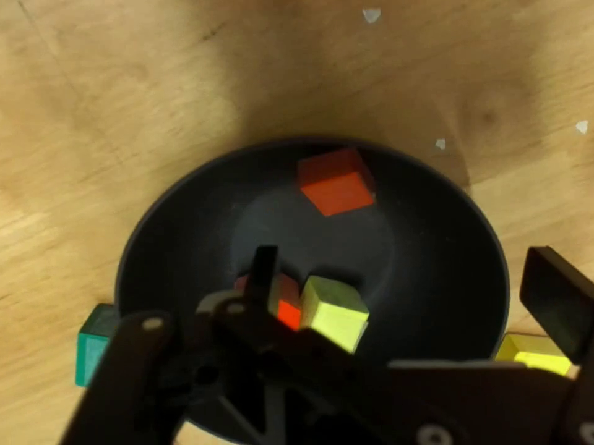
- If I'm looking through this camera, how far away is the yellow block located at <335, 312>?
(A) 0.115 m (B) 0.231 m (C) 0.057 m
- (B)
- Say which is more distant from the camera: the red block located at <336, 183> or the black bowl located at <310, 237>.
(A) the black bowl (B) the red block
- (A)
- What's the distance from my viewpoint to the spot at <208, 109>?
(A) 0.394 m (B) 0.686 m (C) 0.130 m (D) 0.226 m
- (D)
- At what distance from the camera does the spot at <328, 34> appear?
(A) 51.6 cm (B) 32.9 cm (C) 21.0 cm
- (C)
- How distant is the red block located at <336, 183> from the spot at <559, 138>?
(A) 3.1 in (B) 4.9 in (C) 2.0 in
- (B)
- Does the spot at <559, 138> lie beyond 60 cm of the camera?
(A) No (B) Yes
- (A)
